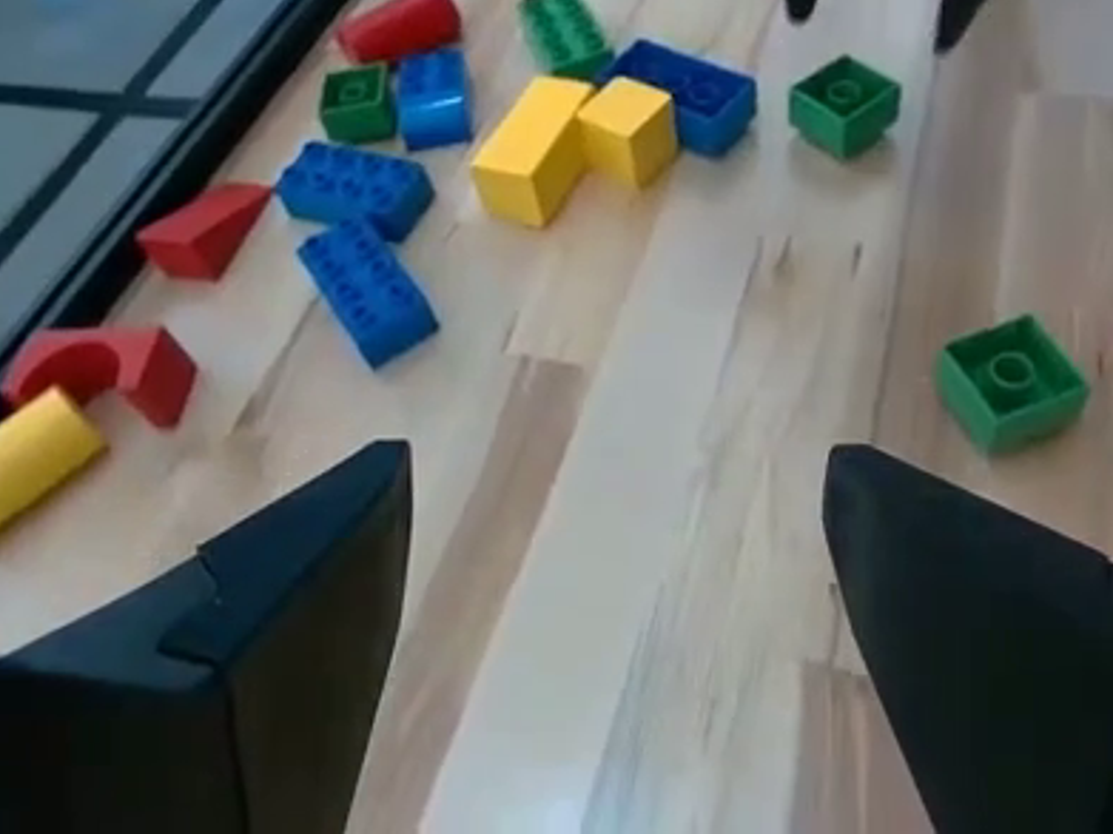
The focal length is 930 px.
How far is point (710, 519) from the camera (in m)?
0.294
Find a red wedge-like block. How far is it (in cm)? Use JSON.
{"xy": [194, 237], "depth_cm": 39.6}
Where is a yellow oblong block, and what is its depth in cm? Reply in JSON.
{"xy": [41, 445], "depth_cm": 33.9}
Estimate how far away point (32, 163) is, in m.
2.039
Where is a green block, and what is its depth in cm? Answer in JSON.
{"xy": [1009, 379], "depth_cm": 28.9}
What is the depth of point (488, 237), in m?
0.392
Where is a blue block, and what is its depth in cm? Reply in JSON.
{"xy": [377, 303], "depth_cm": 35.5}
